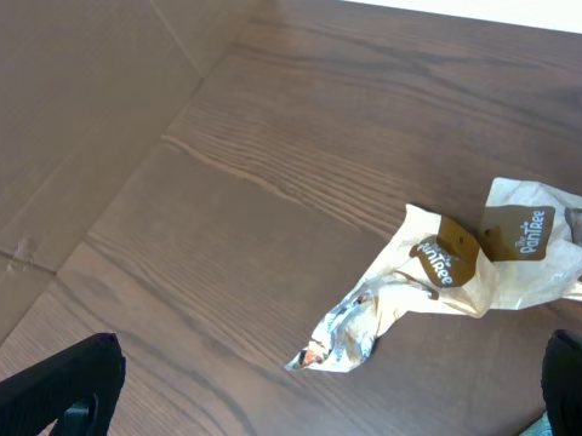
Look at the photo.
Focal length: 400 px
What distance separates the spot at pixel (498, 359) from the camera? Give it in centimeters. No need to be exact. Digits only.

35

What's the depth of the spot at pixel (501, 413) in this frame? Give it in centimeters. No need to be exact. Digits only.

34

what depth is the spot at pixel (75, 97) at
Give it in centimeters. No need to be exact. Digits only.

52

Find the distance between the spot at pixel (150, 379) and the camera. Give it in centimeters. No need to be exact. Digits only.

46

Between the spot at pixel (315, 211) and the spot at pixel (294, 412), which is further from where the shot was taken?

spot at pixel (315, 211)

